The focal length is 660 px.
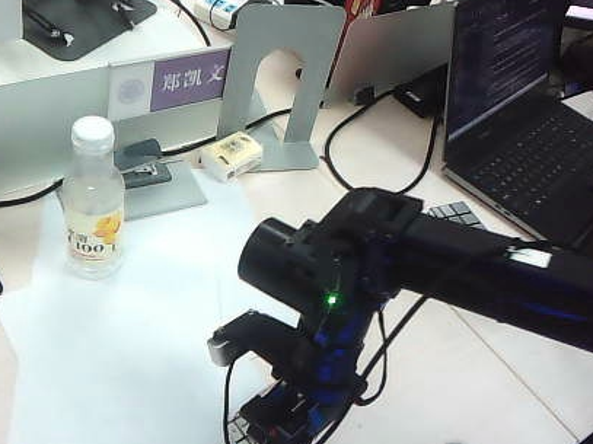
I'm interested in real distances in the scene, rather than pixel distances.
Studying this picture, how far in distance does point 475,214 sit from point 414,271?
0.55m

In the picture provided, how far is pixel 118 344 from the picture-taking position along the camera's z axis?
2.338 ft

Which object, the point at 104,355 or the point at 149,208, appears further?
the point at 149,208

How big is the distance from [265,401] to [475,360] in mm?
351

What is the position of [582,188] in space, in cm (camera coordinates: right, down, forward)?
(44.6, -5.4, 107.6)

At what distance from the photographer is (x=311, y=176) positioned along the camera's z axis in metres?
0.98

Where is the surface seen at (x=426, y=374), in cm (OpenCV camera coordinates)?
(14.7, 17.4, 78.1)

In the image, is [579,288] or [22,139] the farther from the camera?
[22,139]

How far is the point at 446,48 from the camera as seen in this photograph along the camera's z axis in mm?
1196

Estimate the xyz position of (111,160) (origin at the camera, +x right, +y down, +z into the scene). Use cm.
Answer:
(-19.2, -6.3, 67.3)

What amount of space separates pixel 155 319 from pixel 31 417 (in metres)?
0.17

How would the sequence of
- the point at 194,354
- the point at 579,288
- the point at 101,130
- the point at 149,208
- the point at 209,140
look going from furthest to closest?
the point at 209,140 > the point at 149,208 > the point at 194,354 > the point at 101,130 > the point at 579,288

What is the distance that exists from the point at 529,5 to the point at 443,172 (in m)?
0.32

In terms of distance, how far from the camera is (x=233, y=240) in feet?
2.80

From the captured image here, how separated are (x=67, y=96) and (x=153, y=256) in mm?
220

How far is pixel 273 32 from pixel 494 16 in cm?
36.9

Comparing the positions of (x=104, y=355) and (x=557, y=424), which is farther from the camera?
(x=557, y=424)

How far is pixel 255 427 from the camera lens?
538mm

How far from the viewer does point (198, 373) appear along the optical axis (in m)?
0.71

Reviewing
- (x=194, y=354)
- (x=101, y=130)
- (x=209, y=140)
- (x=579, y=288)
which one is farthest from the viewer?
(x=209, y=140)

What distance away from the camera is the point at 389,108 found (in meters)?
1.15

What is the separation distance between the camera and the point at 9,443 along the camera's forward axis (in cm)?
61.5

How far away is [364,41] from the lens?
3.416ft
